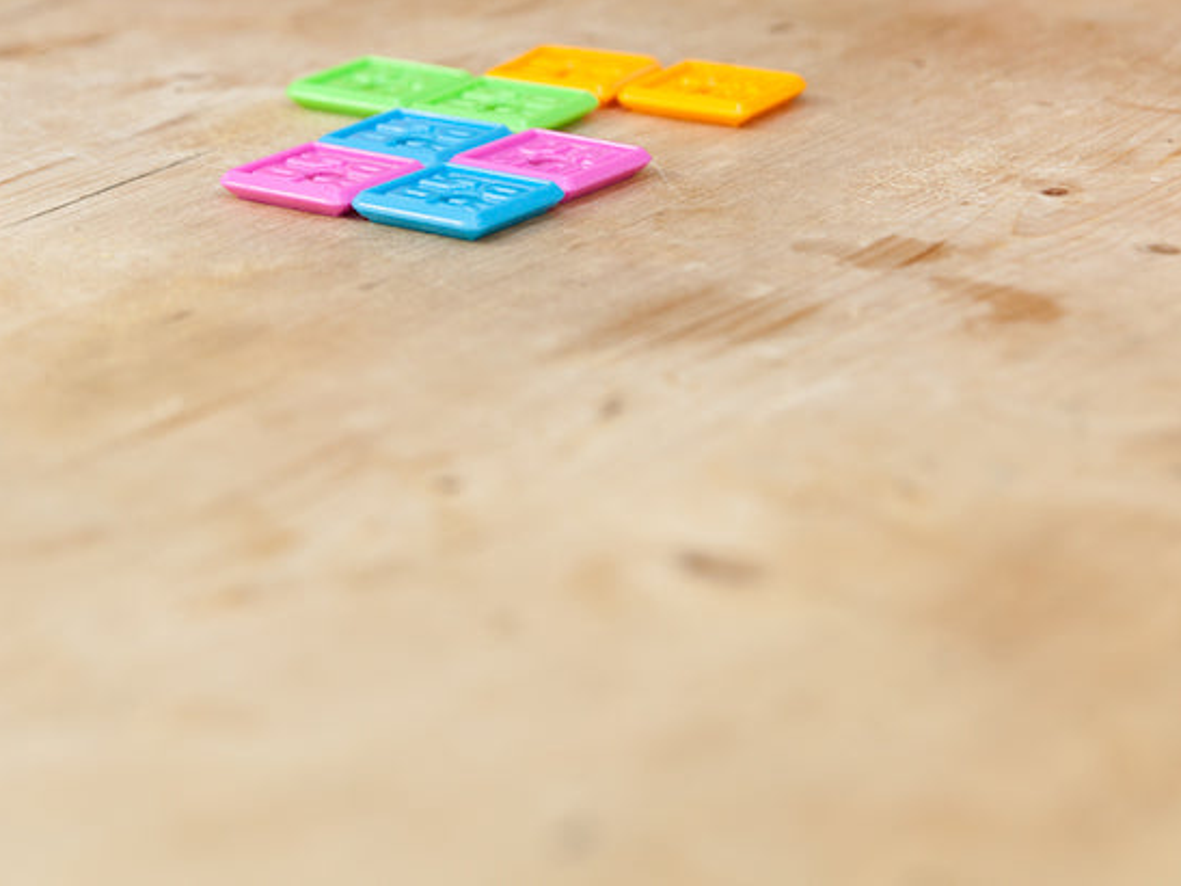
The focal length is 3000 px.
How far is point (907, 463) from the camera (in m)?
0.465
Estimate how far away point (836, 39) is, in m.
0.634
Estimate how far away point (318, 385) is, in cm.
48.4
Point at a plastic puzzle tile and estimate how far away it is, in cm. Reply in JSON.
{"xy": [456, 202], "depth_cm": 53.4}
